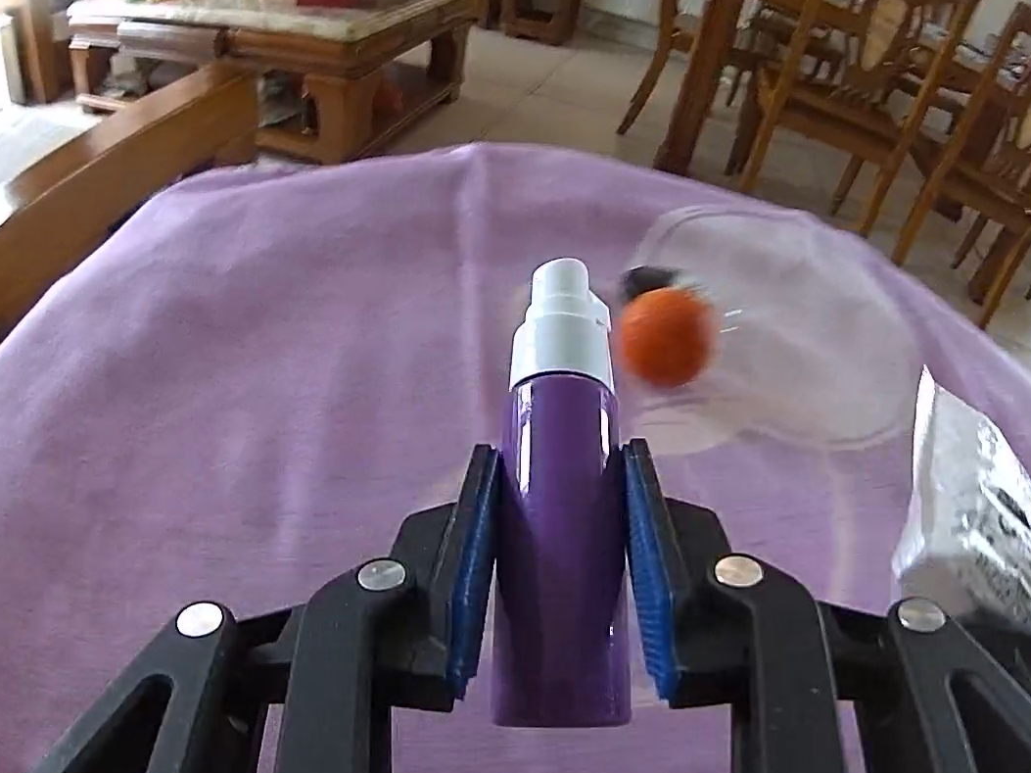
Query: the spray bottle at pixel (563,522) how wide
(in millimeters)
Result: 22 millimeters or so.
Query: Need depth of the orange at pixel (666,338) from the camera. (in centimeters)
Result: About 22.8 centimeters from the camera.
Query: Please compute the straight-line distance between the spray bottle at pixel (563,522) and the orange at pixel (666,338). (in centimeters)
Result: Around 13.3 centimeters.
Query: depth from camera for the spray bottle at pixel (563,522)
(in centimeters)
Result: Approximately 10.5 centimeters.
